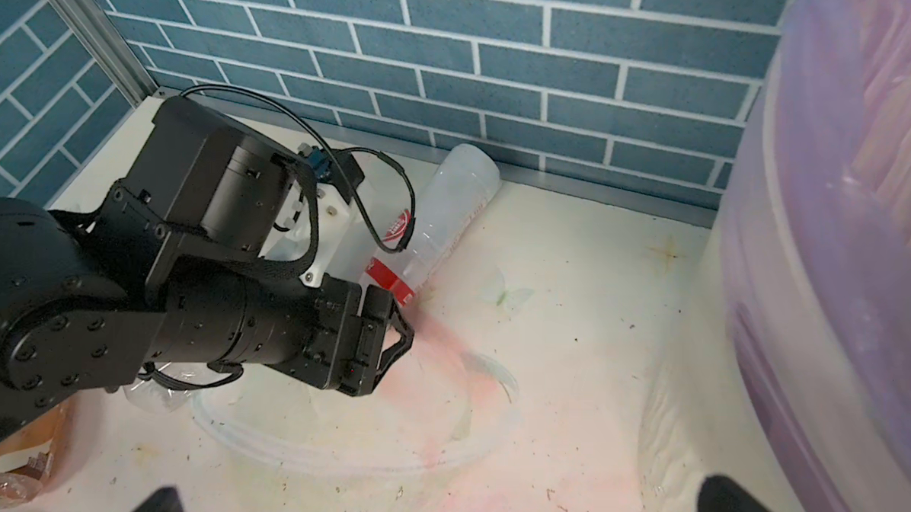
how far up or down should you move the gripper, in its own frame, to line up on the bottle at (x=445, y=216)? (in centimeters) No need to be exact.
down by 13cm
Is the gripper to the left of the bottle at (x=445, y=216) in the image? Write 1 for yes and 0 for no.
1
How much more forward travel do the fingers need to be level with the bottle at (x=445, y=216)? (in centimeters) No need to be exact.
35cm
